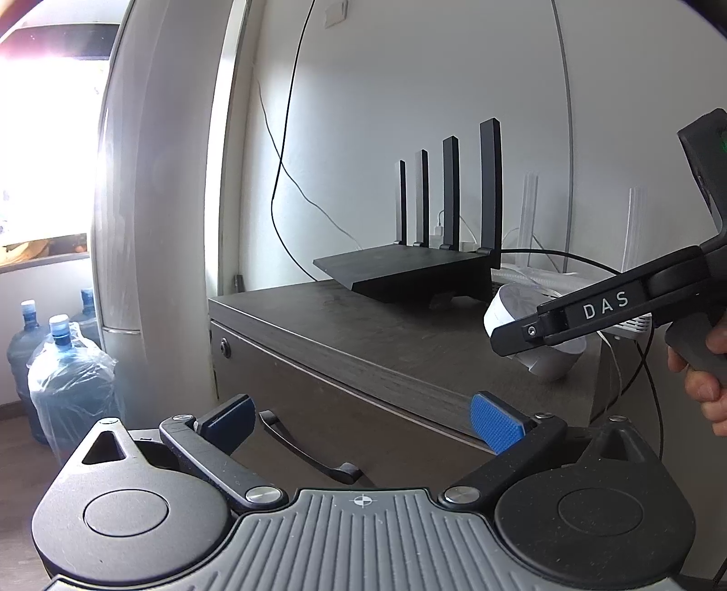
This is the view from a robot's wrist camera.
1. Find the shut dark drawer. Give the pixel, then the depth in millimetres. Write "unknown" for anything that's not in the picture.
296,396, 282mm
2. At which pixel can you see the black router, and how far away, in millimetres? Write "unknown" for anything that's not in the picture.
409,273, 320mm
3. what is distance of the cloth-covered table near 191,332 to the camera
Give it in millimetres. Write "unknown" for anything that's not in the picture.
unknown
